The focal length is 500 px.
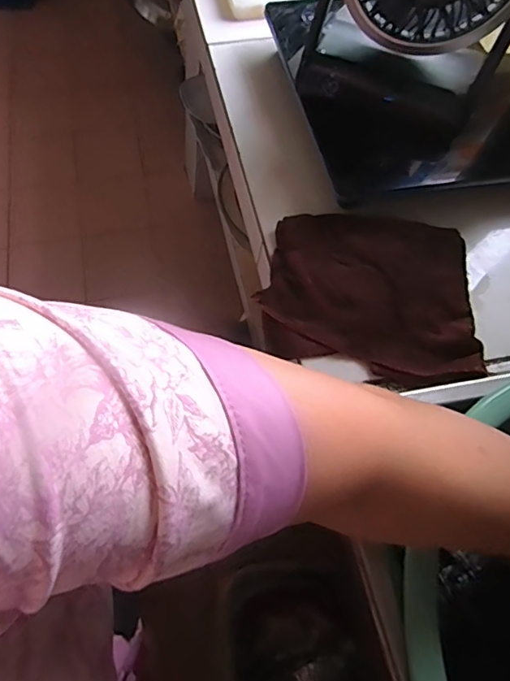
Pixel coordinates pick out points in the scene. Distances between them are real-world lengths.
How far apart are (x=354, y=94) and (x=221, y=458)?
399 millimetres

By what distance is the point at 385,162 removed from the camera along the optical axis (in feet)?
1.50

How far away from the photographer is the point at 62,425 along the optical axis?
14.6 cm

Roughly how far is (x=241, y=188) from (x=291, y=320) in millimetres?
169

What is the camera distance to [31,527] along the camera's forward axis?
5.58 inches

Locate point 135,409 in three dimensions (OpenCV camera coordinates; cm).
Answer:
(-4.0, 2.2, 16.5)

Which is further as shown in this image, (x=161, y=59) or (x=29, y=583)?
(x=161, y=59)

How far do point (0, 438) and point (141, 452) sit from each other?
0.05 metres

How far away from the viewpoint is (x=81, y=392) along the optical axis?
0.15 m

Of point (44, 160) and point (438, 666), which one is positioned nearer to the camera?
point (438, 666)

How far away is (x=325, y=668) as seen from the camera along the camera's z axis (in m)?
0.93

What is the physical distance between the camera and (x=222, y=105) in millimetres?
540

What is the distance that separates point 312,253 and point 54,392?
12.85 inches

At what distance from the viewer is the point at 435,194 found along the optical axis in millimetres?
484

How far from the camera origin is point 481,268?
0.48m

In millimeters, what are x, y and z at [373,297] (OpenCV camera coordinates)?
(97, -39, 430)

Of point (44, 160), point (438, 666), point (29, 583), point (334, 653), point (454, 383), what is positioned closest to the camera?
point (29, 583)

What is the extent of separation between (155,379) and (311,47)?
416 mm

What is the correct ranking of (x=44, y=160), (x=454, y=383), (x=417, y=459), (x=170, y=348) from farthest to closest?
(x=44, y=160)
(x=454, y=383)
(x=417, y=459)
(x=170, y=348)

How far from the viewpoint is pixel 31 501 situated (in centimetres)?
13.9

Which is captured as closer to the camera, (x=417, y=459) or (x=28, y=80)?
(x=417, y=459)

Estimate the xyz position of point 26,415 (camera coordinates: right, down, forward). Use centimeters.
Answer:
(-6.5, 2.1, 13.8)

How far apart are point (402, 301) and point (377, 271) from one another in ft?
0.11
